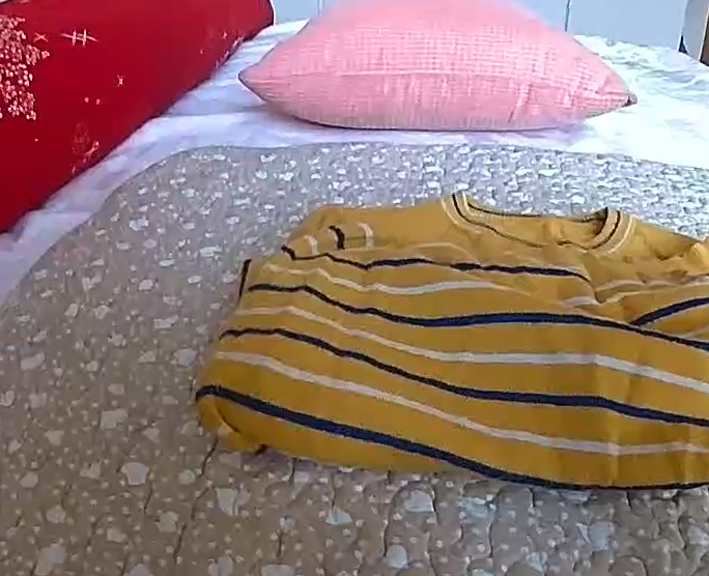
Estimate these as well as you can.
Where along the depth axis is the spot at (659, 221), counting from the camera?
I'd say 53.6cm.
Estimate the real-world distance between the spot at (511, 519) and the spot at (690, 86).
Best guess: 107.6cm.
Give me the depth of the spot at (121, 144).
Close to 75.3cm.
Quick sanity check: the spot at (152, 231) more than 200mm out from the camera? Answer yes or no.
yes
